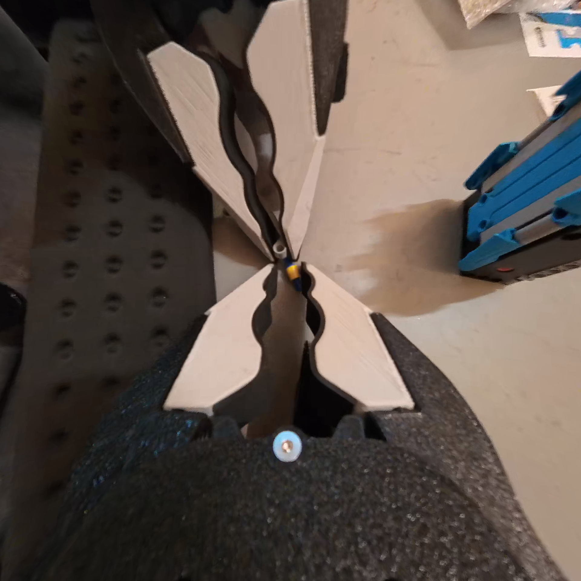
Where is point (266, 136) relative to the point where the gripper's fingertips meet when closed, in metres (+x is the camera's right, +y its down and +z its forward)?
(-0.016, -0.097, 0.025)

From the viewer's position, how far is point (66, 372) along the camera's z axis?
0.122 m

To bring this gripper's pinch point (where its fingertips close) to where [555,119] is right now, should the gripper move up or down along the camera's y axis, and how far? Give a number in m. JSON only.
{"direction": "up", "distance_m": 0.058}

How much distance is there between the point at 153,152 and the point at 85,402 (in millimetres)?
144

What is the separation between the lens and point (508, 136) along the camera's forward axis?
18.1cm

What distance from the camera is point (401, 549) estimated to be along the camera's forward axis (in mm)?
39

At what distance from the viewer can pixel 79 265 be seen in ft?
0.440

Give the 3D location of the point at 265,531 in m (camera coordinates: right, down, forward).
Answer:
(-0.004, 0.040, 0.041)

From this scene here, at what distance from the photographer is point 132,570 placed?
3.7 cm

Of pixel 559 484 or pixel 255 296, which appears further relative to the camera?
pixel 559 484

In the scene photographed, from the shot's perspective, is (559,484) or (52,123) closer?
(559,484)

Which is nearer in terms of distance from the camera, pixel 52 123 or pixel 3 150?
pixel 52 123

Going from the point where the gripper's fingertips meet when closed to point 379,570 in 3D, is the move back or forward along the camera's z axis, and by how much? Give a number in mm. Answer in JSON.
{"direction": "back", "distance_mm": 115}

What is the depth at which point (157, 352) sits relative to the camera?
125 mm

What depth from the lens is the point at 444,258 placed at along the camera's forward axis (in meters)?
0.160

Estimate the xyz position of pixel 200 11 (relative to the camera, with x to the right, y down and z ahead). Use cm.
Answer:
(-3.5, -10.8, 9.4)

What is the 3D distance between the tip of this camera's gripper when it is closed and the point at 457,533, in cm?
12.8

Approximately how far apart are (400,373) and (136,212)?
156mm

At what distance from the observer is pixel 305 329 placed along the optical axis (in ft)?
0.489

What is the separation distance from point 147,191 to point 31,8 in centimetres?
18.9

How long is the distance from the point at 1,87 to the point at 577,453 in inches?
17.13

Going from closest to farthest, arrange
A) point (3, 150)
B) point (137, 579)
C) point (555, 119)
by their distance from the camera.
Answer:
point (137, 579) < point (555, 119) < point (3, 150)

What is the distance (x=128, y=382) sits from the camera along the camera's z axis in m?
0.122

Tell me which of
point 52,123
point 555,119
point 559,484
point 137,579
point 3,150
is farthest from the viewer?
point 3,150

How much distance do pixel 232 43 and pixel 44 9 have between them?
7.95 inches

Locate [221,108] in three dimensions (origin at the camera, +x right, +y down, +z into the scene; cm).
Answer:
(-2.9, -7.7, 10.3)

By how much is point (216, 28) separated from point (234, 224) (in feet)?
0.294
